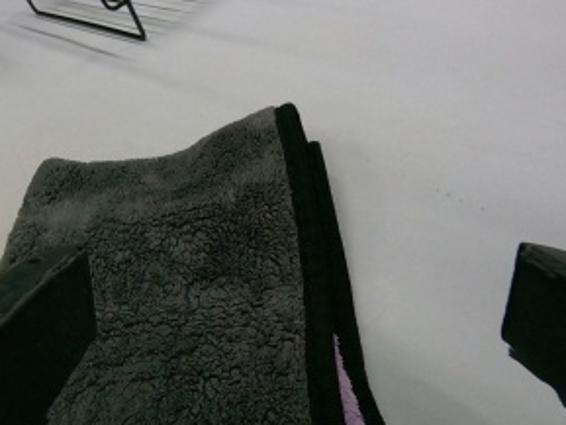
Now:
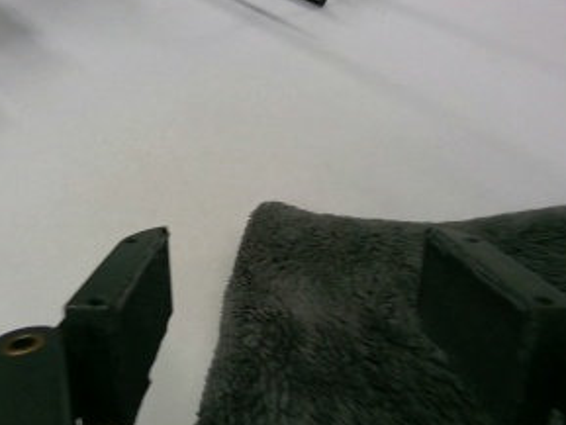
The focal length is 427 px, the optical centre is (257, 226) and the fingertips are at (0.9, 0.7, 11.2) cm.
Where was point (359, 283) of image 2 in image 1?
[105, 198]
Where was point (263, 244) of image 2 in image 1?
[40, 184]
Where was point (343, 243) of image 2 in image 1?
[98, 176]
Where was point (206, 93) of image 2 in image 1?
[51, 113]
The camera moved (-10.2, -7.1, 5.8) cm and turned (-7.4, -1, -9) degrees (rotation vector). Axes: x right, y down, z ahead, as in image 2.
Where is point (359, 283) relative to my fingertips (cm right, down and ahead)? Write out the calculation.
Same point in image 1: (105, 198)
Lens distortion: small
Without the rotation = (105, 198) rotated by (7.4, 1, 9) degrees = (121, 119)
Parallax in x = 121 - 359 = -238 px
Pixels from centre = 121 - 257 = -136 px
Depth = (focal length × move right - pixels from centre × move ahead) / parallax = (427 × (-10.2) - (-136) × 5.8) / (-238) = (-4355.4 - (-788.8)) / (-238) = -3566.6 / (-238) = 15.0 cm
Right of the camera = (x - centre x) × depth / focal length = (359 - 257) × 15.0 / 427 = 3.6 cm
Down from the camera = (y - centre y) × depth / focal length = (283 - 226) × 15.0 / 427 = 2.0 cm
Offset = (right, down, depth) - fingertips = (3.6, 2.0, 15.0) - (0.9, 0.7, 11.2) = (2.7, 1.3, 3.8) cm
Between the fingers? no
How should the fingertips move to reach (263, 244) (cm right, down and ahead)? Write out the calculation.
Same point in image 1: (40, 184)
Lens distortion: small
Without the rotation = (40, 184) rotated by (7.4, 1, 9) degrees = (57, 94)
Parallax in x = 57 - 263 = -206 px
Pixels from centre = 57 - 257 = -200 px
Depth = (focal length × move right - pixels from centre × move ahead) / parallax = (427 × (-10.2) - (-200) × 5.8) / (-206) = (-4355.4 - (-1160)) / (-206) = -3195.4 / (-206) = 15.5 cm
Right of the camera = (x - centre x) × depth / focal length = (263 - 257) × 15.5 / 427 = 0.2 cm
Down from the camera = (y - centre y) × depth / focal length = (244 - 226) × 15.5 / 427 = 0.7 cm
Offset = (right, down, depth) - fingertips = (0.2, 0.7, 15.5) - (0.9, 0.7, 11.2) = (-0.7, 0.0, 4.3) cm
Between the fingers? no
